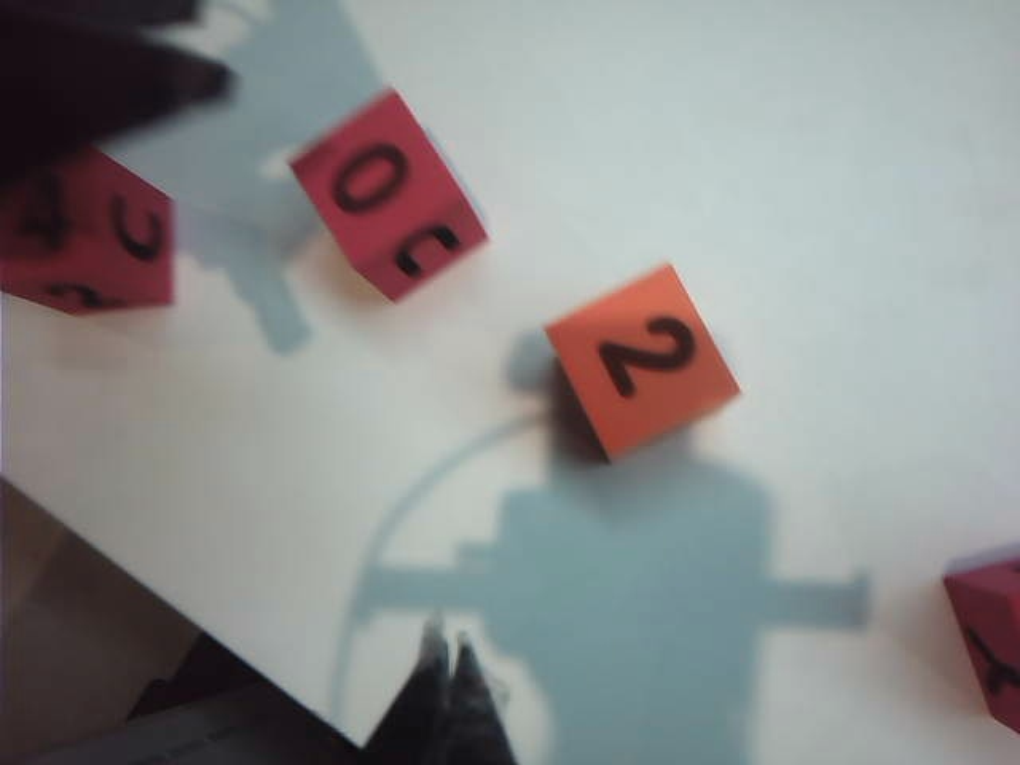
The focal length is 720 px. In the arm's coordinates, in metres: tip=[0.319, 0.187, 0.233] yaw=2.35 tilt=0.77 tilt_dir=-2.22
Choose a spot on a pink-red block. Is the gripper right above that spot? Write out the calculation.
Pink-red block: at (982, 593)
Where the gripper would land: (570, 577)
Gap right in the image ≈ 0.140 m
Gap up in the image ≈ 0.001 m
Image right, in the arm's axes = (cos(yaw), sin(yaw)) = (cos(2.35), sin(2.35)) = (-0.703, 0.711)
Image up, in the arm's axes = (-sin(yaw), cos(yaw)) = (-0.711, -0.703)
Move = gap right × image right + gap up × image up = 0.140 × (-0.703, 0.711) + 0.001 × (-0.711, -0.703) = (-0.099, 0.099) m
Target = tip + move = (0.319, 0.187) + (-0.099, 0.099) = (0.220, 0.286) m
Distance to move = √((-0.099)² + 0.099²) = 0.140 m
Lined up (within 0.02 m)? 0.140 ≥ 0.02, so no
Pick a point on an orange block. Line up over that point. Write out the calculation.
Orange block: at (646, 370)
Where the gripper would land: (570, 577)
Gap right in the image ≈ 0.030 m
Gap up in the image ≈ 0.073 m
Image right, in the arm's axes = (cos(yaw), sin(yaw)) = (cos(2.35), sin(2.35)) = (-0.703, 0.711)
Image up, in the arm's axes = (-sin(yaw), cos(yaw)) = (-0.711, -0.703)
Move = gap right × image right + gap up × image up = 0.030 × (-0.703, 0.711) + 0.073 × (-0.711, -0.703) = (-0.073, -0.030) m
Target = tip + move = (0.319, 0.187) + (-0.073, -0.030) = (0.246, 0.157) m
Distance to move = √((-0.073)² + (-0.030)²) = 0.079 m
Lined up already (within 0.02 m)? 0.079 ≥ 0.02, so no
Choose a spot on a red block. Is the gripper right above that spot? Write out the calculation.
Red block: at (391, 203)
Where the gripper would land: (570, 577)
Gap right in the image ≈ -0.064 m
Gap up in the image ≈ 0.137 m
Image right, in the arm's axes = (cos(yaw), sin(yaw)) = (cos(2.35), sin(2.35)) = (-0.703, 0.711)
Image up, in the arm's axes = (-sin(yaw), cos(yaw)) = (-0.711, -0.703)
Move = gap right × image right + gap up × image up = -0.064 × (-0.703, 0.711) + 0.137 × (-0.711, -0.703) = (-0.052, -0.142) m
Target = tip + move = (0.319, 0.187) + (-0.052, -0.142) = (0.267, 0.045) m
Distance to move = √((-0.052)² + (-0.142)²) = 0.151 m
Lined up (within 0.02 m)? 0.151 ≥ 0.02, so no
